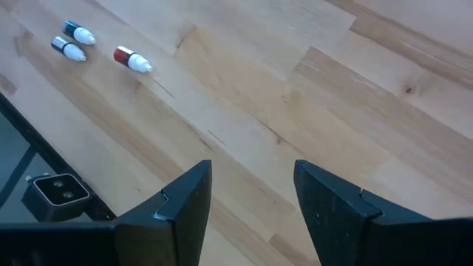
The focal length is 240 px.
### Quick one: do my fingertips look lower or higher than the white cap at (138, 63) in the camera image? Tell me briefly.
In the camera image, the fingertips appear lower than the white cap at (138, 63).

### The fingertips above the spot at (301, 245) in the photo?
Yes.

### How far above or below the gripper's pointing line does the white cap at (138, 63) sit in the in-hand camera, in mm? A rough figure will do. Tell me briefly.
Target offset 33 mm up.

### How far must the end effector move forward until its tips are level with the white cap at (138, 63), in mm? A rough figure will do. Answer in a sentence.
It's 180 mm.

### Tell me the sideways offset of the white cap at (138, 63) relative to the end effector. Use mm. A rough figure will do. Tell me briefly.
Roughly 118 mm left for the white cap at (138, 63).

